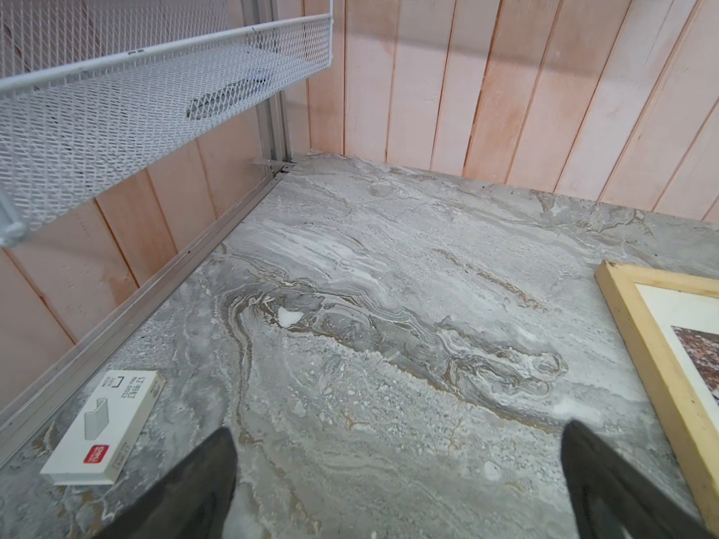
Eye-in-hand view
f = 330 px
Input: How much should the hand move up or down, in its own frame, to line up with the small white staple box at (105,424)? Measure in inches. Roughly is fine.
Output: down by 3 inches
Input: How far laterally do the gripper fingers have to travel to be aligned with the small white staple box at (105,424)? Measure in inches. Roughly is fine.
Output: left by 6 inches
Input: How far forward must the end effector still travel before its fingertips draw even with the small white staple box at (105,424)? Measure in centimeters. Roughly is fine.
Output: about 7 centimeters
